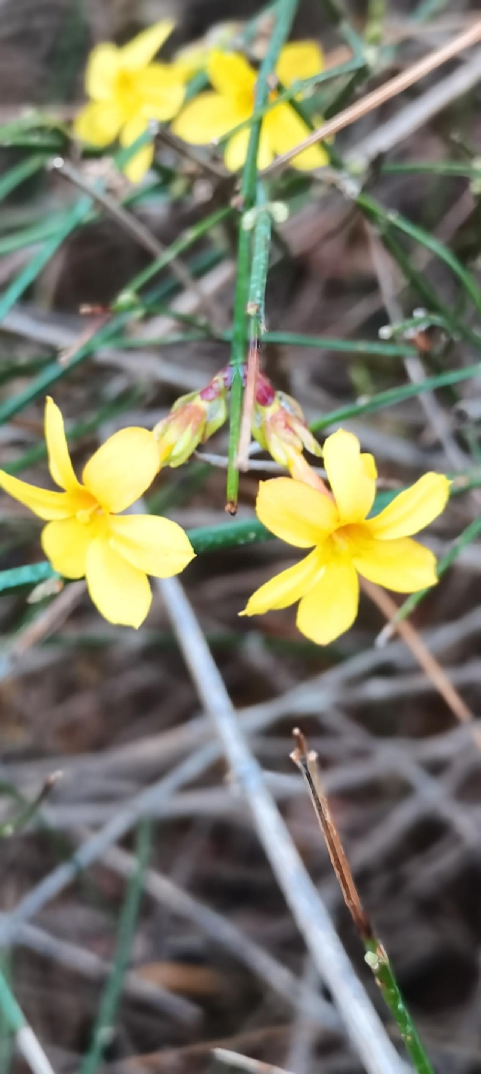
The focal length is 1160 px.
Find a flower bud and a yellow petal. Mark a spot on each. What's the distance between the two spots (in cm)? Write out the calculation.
Flower bud: pixel (282, 430), depth ≈ 13.4 cm
Yellow petal: pixel (58, 448), depth ≈ 12.5 cm
Gap in the image plane ≈ 2.5 cm
Depth gap = 13.4 − 12.5 = 0.9 cm
Straight-line distance = √(gap in the image plane² + depth gap²) = √(2.5² + 0.9²) = 2.7 cm
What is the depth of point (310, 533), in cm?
12.7
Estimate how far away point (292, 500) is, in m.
0.124
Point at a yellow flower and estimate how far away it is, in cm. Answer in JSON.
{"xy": [346, 540], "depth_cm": 13.3}
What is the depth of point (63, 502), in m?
0.135
